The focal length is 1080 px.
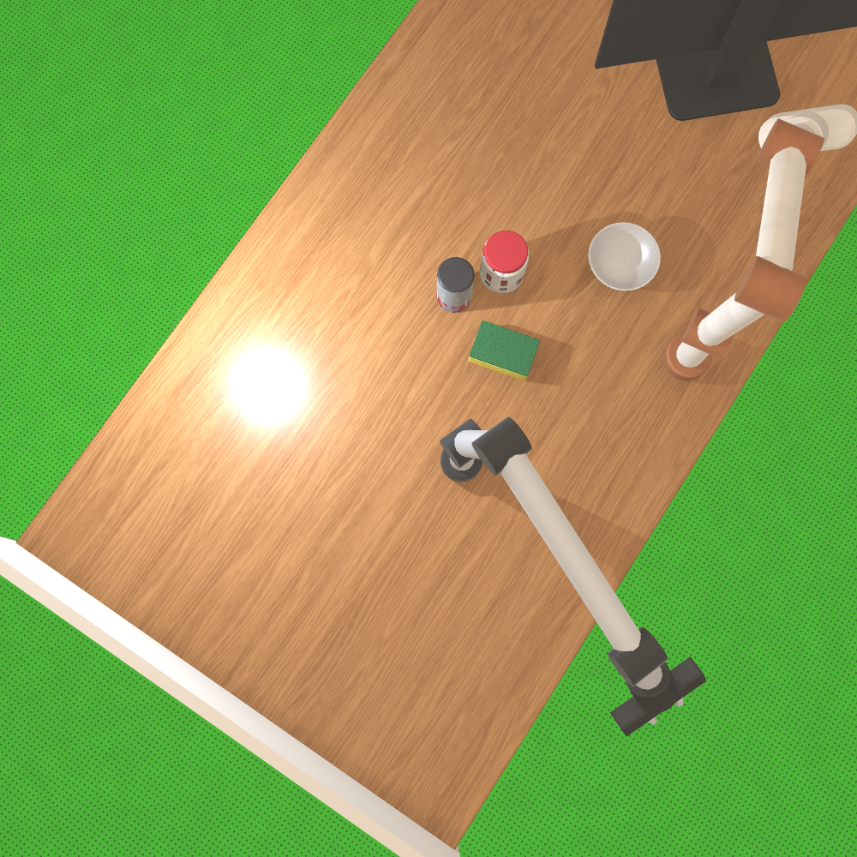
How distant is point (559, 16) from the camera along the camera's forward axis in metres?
2.135

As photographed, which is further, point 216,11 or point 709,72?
point 216,11

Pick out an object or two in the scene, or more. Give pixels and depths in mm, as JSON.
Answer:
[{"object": "sponge", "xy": [504, 350], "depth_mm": 1956}, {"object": "monitor", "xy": [710, 30], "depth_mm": 1934}]

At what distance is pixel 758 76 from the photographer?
2099 mm

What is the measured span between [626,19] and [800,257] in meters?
0.556

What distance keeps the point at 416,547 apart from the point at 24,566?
2.147ft

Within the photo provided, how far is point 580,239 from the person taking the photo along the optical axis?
6.696ft

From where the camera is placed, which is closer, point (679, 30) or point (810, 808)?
point (679, 30)

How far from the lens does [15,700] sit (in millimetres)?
2782

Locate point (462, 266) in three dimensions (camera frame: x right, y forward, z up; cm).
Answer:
(6.0, 190.1, 28.6)

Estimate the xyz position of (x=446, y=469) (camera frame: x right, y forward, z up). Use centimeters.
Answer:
(3.3, 191.6, -7.2)

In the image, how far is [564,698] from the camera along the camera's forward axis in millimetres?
2787

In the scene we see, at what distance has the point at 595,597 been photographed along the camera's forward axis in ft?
4.900

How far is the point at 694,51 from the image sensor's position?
1999mm

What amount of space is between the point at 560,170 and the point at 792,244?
0.732m

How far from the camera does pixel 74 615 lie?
165.1 centimetres

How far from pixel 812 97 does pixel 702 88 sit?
0.218 metres

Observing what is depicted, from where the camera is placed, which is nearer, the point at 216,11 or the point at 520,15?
the point at 520,15
